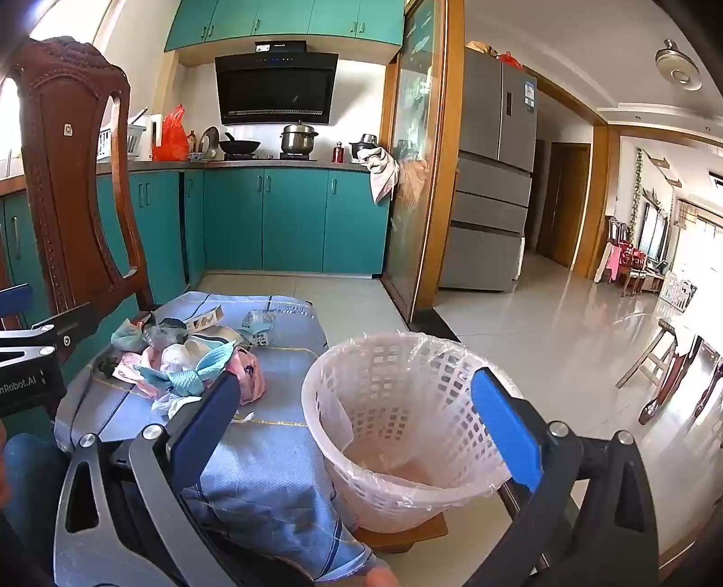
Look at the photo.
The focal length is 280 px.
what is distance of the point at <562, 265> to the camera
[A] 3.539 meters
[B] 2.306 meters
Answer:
A
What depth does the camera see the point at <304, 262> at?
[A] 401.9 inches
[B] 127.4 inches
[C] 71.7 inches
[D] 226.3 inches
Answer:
C
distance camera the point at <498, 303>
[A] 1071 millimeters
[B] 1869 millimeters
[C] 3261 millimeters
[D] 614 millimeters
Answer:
B
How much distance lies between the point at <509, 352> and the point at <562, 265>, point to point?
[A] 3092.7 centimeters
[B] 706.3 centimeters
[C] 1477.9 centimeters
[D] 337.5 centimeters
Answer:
D
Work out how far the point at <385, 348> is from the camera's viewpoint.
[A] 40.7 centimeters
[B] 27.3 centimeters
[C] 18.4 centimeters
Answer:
A
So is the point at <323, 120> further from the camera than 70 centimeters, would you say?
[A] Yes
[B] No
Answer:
A
